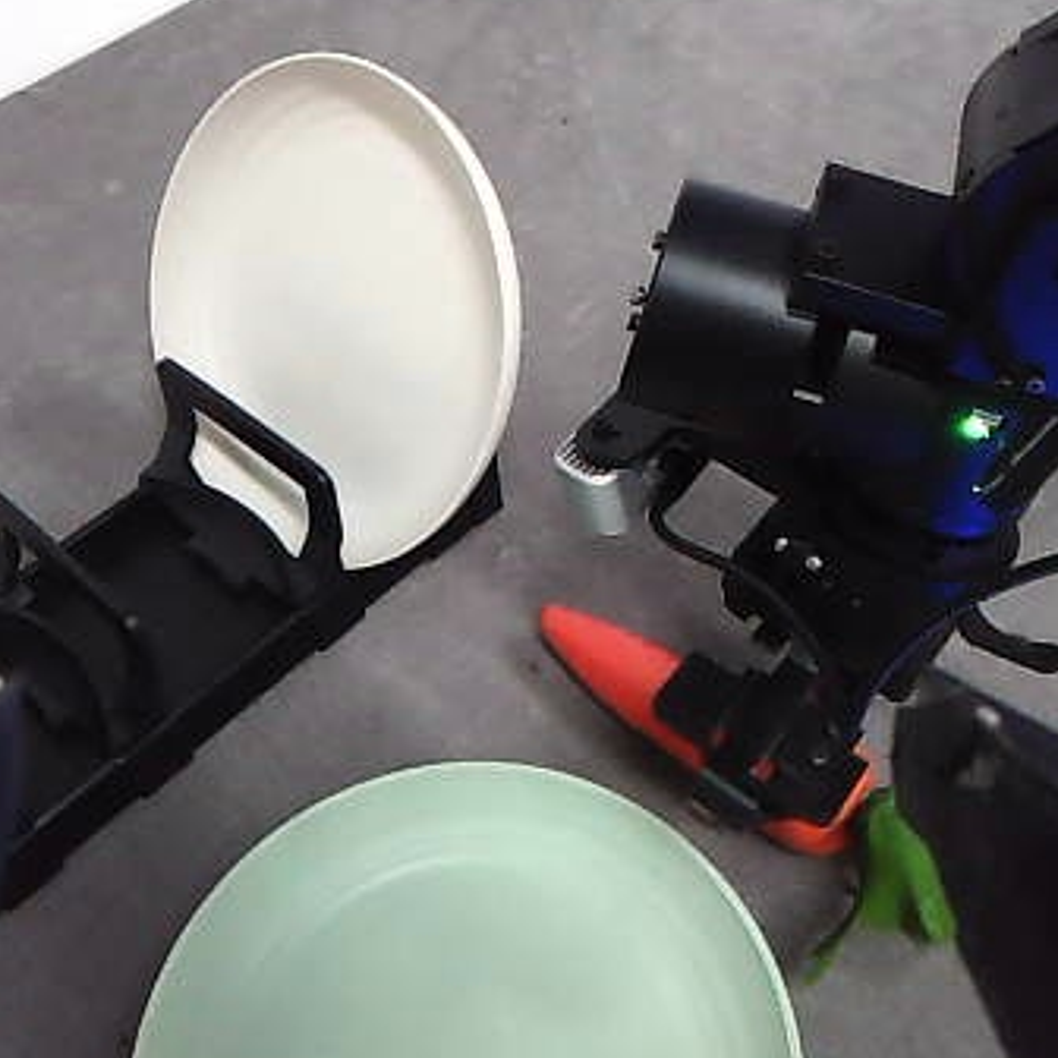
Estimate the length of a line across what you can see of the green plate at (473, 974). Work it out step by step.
Physical span ≈ 19.2 cm
Edges: (162, 974), (776, 974)
Span in the image = 776 - 162 = 614 px
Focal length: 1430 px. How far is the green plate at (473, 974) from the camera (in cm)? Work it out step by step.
Depth = focal length × physical span / span in the image = 1430 × 19.2 / 614 = 44.7 cm
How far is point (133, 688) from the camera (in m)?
0.525
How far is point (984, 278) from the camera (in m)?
0.334
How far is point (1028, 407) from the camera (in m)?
0.349
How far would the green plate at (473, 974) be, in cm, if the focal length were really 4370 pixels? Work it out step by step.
Depth = focal length × physical span / span in the image = 4370 × 19.2 / 614 = 136.7 cm
